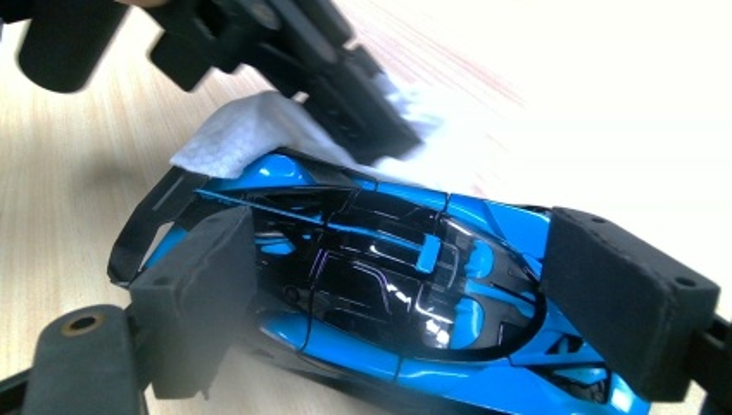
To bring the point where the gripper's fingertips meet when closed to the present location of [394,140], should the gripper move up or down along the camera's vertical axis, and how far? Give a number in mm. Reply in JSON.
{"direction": "up", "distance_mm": 29}

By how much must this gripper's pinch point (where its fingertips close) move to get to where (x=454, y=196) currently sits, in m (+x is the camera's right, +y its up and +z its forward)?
(0.019, 0.010, 0.006)

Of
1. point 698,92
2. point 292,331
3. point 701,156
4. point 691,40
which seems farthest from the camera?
point 691,40

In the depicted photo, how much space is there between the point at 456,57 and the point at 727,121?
0.435 ft

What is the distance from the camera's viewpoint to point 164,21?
89mm

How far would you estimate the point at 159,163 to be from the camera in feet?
0.589

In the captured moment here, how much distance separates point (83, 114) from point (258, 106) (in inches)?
5.94

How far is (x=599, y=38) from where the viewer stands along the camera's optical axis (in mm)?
225

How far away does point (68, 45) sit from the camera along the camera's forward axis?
0.461 feet

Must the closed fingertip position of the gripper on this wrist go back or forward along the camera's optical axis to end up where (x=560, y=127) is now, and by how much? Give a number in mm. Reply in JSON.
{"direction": "forward", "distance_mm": 65}

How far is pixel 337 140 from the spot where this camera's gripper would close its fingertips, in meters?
0.037

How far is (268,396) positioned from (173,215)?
0.193 ft

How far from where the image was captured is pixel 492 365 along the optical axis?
9.2 cm

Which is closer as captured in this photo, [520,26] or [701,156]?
[701,156]

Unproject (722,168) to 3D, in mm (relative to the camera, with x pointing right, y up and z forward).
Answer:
(147, 16, 154)

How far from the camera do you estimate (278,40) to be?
3.92 inches

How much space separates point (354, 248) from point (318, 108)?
0.150 feet

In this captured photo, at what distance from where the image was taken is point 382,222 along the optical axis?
11.1cm

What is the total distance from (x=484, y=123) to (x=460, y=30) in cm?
9.8

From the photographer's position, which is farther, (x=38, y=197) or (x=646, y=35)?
(x=646, y=35)

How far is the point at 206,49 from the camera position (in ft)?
0.295

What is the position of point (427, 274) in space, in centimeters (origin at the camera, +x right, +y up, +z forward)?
(1.7, -1.8, 10.2)

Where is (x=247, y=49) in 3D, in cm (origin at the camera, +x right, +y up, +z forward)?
(-2.9, 3.9, 9.2)

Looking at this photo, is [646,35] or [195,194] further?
[646,35]

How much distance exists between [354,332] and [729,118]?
0.657 feet

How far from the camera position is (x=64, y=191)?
171 millimetres

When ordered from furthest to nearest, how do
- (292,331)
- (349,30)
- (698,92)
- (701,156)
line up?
1. (698,92)
2. (701,156)
3. (349,30)
4. (292,331)
